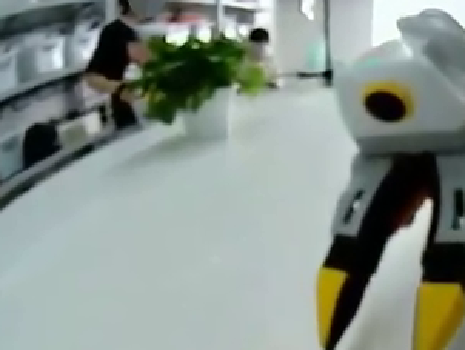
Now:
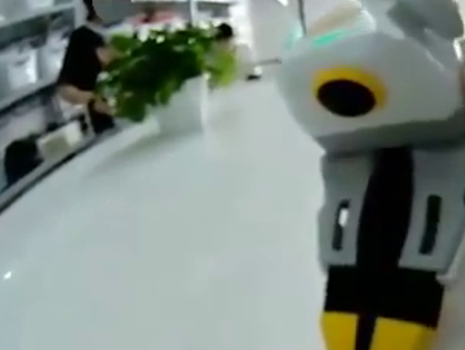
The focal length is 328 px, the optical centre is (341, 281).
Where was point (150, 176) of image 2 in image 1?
[180, 178]
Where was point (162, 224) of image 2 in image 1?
[198, 225]
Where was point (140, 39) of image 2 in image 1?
[173, 42]
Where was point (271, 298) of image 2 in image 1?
[303, 299]
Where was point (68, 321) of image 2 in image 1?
[107, 304]
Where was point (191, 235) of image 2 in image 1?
[228, 238]
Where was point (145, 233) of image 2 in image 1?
[182, 232]
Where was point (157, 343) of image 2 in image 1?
[201, 329]
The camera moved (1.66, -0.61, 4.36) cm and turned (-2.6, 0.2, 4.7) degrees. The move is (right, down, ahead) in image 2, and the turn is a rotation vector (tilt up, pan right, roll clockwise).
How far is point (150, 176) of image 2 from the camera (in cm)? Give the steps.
Same point in image 1: (180, 178)
Lens distortion: too large to triangulate
Estimated depth: about 44.9 cm
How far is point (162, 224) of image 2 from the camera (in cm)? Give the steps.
Same point in image 1: (198, 225)
Lens distortion: too large to triangulate
Estimated depth: about 31.1 cm
